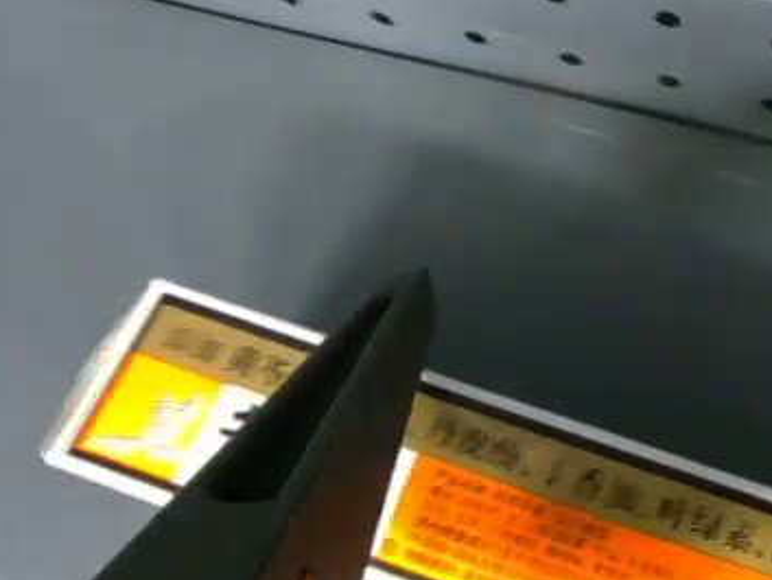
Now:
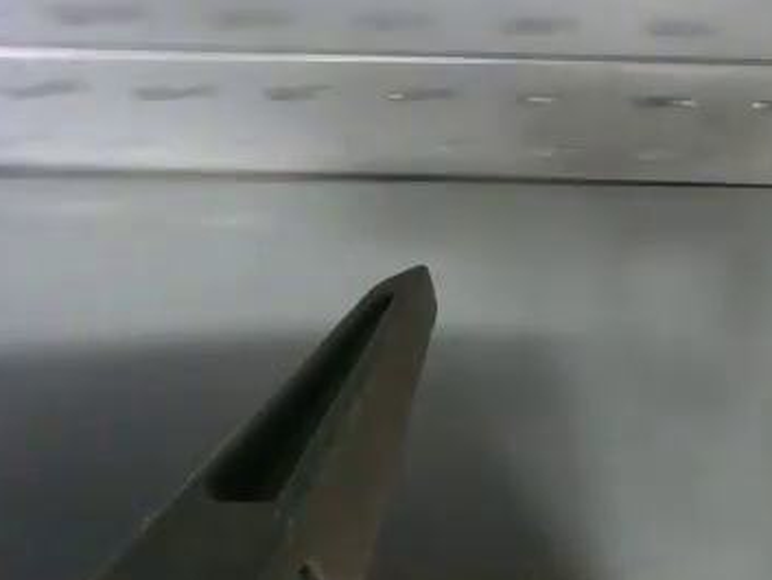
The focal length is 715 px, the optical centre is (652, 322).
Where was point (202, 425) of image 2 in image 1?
[669, 364]
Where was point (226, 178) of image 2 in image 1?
[739, 134]
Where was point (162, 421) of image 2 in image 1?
[635, 350]
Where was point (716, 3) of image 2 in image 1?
out of view
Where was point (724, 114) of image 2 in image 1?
out of view
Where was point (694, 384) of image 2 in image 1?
out of view
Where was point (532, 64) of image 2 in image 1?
out of view
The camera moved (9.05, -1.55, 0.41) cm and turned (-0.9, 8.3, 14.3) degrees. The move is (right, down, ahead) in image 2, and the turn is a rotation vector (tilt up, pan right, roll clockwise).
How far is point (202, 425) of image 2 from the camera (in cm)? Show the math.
In image 1: (669, 364)
Lens distortion: small
Without the rotation = (669, 364) rotated by (0.9, -8.3, -14.3) degrees = (575, 360)
Disparity in x = 575 − 202 = 373 px
Pixels from centre = 575 − 652 = -77 px
Depth = (focal length × move right − pixels from centre × move ahead) / disparity = (715 × 9.05 − (-77) × 0.41) / 373 = (6470.75 − (-31.57)) / 373 = 6502.32 / 373 = 17.4 cm
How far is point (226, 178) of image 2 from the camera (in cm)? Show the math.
In image 1: (739, 134)
Lens distortion: small
Without the rotation = (739, 134) rotated by (0.9, -8.3, -14.3) degrees = (586, 120)
Disparity in x = 586 − 226 = 360 px
Pixels from centre = 586 − 652 = -66 px
Depth = (focal length × move right − pixels from centre × move ahead) / disparity = (715 × 9.05 − (-66) × 0.41) / 360 = (6470.75 − (-27.06)) / 360 = 6497.81 / 360 = 18.0 cm
